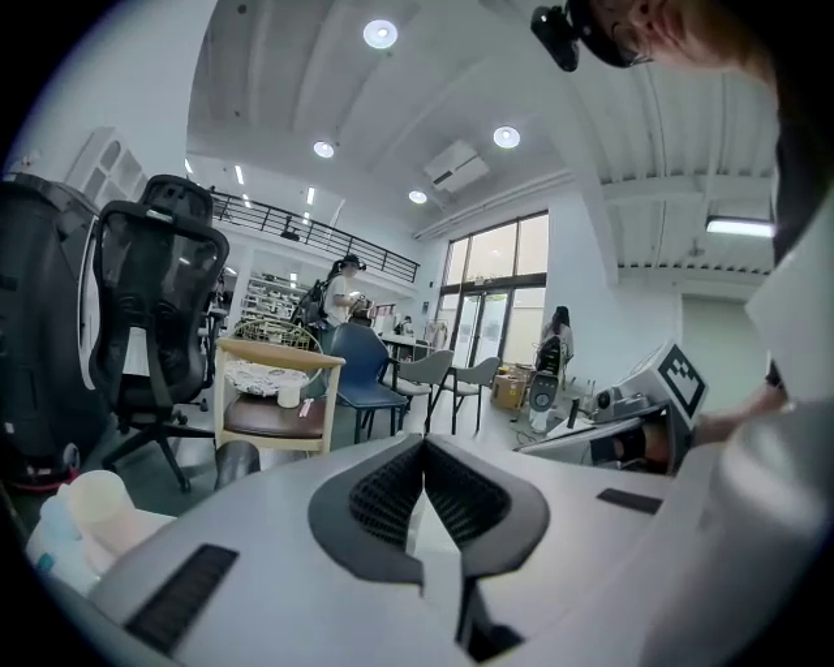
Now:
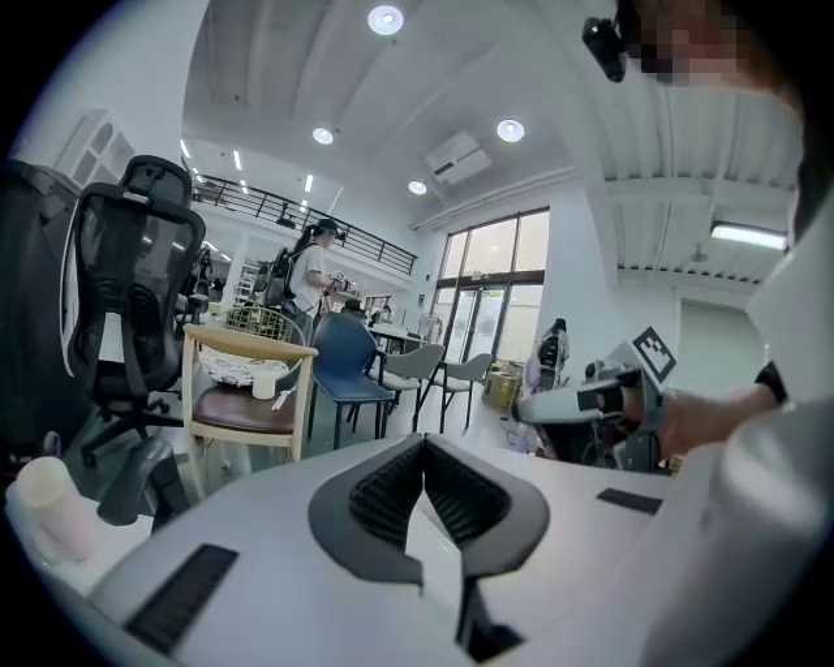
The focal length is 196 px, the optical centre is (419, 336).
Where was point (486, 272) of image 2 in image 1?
[489, 277]
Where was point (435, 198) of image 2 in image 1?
[436, 207]
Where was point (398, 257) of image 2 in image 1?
[401, 266]
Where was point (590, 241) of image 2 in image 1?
[590, 242]
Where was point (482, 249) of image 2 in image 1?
[484, 254]
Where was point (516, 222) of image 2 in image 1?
[516, 226]
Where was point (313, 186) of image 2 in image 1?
[315, 199]
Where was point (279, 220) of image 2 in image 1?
[283, 233]
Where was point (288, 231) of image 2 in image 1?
[293, 243]
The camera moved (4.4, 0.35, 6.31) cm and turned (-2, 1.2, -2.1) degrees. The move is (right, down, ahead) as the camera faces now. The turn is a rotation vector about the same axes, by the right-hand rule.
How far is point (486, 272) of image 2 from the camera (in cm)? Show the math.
Same point in image 1: (489, 277)
Lens distortion: small
With the camera's turn undone = (489, 277) rotated by (2, -1.2, 2.1) degrees = (487, 272)
Parallax in x = 487 - 486 = 1 px, too small to triangulate
Depth by eye: about 479.8 cm
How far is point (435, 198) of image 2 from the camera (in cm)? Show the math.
Same point in image 1: (436, 207)
Lens distortion: too large to triangulate
Depth by eye: about 560.8 cm
